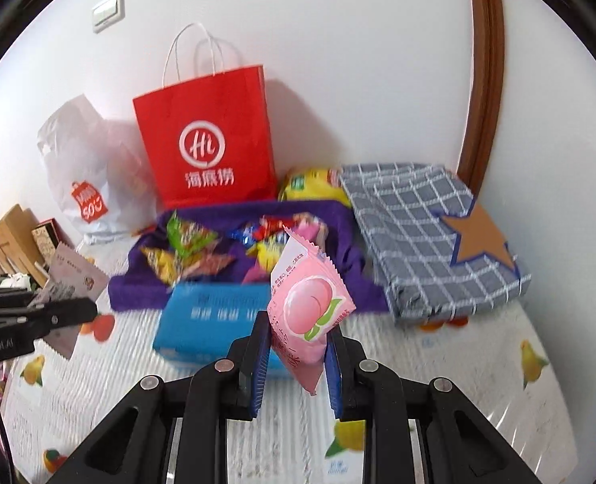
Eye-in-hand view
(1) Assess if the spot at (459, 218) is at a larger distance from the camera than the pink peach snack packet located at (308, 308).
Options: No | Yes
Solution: Yes
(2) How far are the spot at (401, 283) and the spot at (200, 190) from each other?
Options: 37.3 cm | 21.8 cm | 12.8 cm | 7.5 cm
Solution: 37.3 cm
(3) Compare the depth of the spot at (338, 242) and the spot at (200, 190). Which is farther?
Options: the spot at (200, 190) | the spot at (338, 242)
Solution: the spot at (200, 190)
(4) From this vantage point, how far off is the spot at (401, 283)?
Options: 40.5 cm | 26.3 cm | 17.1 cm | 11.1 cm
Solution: 26.3 cm
